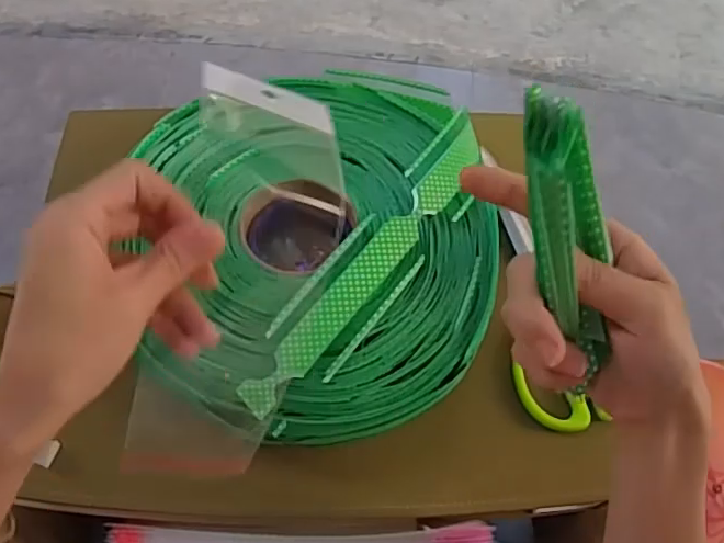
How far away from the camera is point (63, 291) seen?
0.235 meters

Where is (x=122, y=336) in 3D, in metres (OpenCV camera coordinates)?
(-0.091, 0.026, 0.246)

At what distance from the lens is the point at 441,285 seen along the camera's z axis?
0.456m

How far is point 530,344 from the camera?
0.870 feet

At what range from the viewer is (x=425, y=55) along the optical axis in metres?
1.314

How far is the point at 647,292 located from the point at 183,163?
1.113 feet

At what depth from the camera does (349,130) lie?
51.3 centimetres

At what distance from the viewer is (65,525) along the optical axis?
466mm

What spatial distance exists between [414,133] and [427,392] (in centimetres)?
20.7

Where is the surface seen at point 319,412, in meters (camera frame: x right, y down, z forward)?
(-0.026, 0.087, 0.409)

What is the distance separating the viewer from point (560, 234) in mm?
241

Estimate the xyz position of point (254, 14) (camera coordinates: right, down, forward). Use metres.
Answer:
(-0.229, -0.546, 1.349)

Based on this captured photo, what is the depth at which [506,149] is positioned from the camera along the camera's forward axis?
944mm

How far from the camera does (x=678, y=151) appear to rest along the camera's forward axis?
129.7 centimetres
